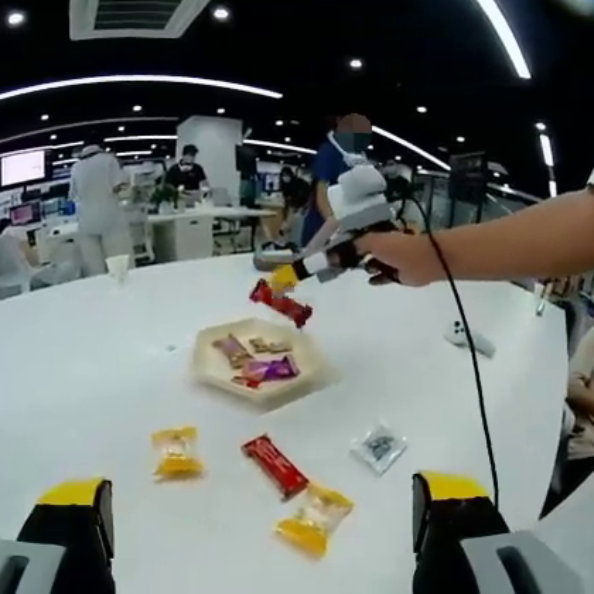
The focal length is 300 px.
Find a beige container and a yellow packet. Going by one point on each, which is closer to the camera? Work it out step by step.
Beige container: pixel (205, 348), depth ≈ 49.5 cm
Yellow packet: pixel (174, 451), depth ≈ 29.7 cm
Compare the depths: 29.7 < 49.5
Closer: yellow packet
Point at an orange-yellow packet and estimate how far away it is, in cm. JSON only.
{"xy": [316, 518], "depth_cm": 23.4}
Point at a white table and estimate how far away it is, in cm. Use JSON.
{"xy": [51, 402], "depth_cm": 36.6}
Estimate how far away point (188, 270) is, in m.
0.952
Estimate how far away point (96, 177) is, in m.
1.648
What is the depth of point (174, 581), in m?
0.185
